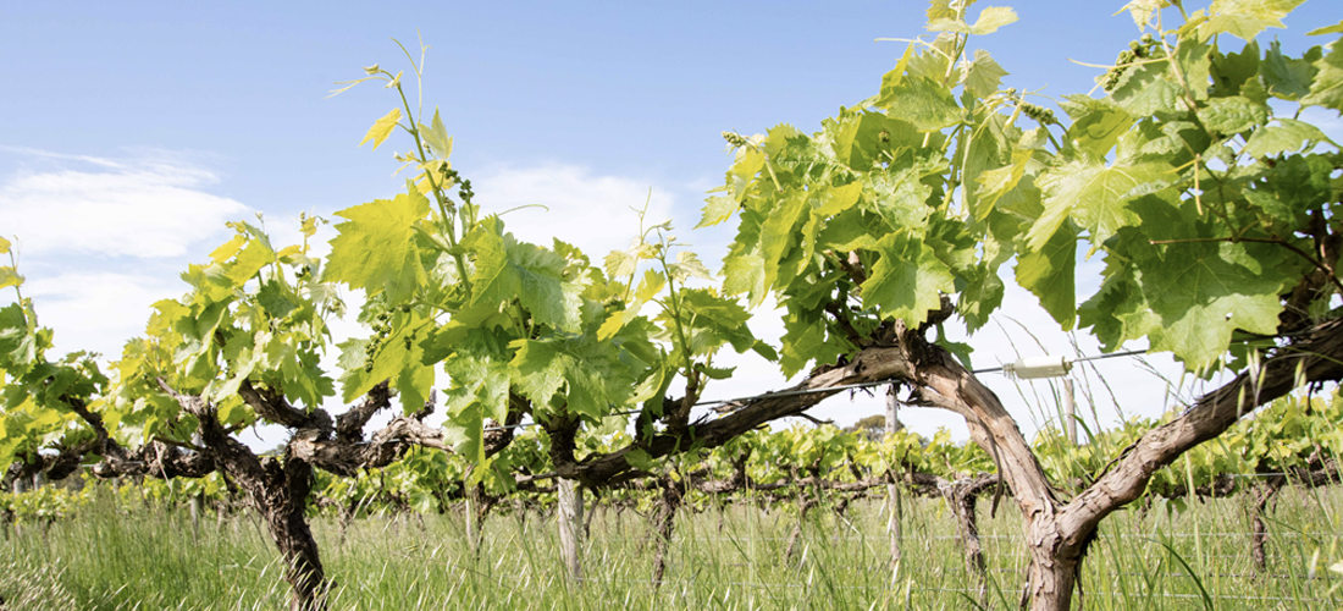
Prompt: Quick one: is the green grape leaf near <1211, 298> under 8.9 cm wide? Answer yes or no.
Response: No.

Prompt: What's the range from the camera to the green grape leaf near <1211, 298> in cm?
Response: Roughly 91.6 cm.

